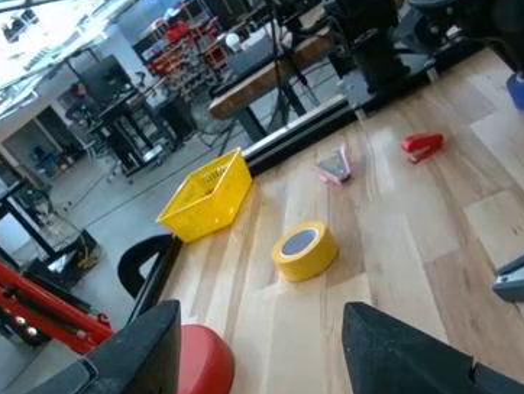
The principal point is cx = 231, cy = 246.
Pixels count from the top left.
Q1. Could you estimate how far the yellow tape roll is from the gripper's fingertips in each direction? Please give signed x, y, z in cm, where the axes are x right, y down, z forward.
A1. (6.0, -1.6, 32.7)

